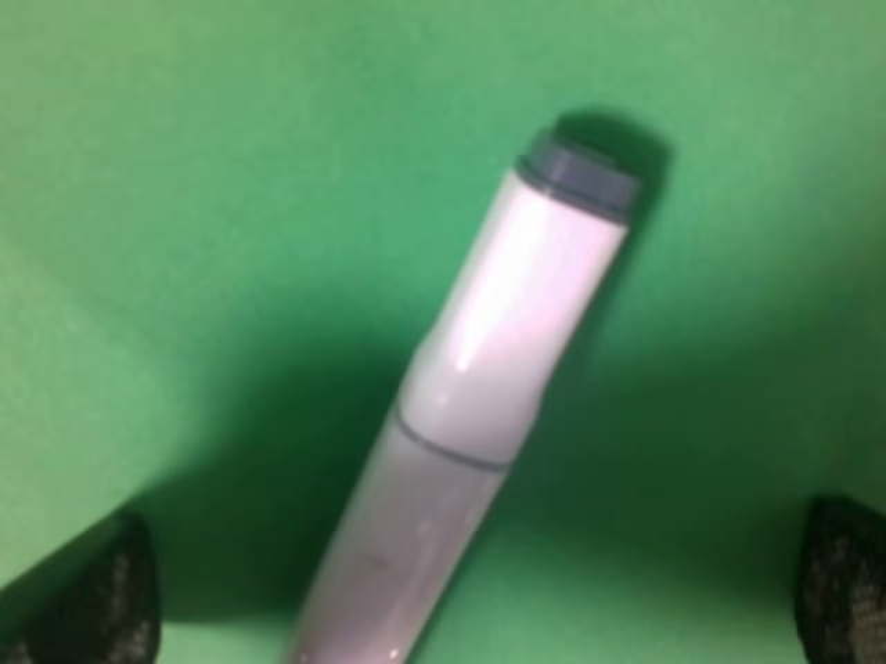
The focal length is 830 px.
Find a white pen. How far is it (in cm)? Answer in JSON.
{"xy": [460, 422], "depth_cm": 9.7}
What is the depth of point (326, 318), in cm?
10.2
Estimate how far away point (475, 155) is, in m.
0.093
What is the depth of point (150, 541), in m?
0.118
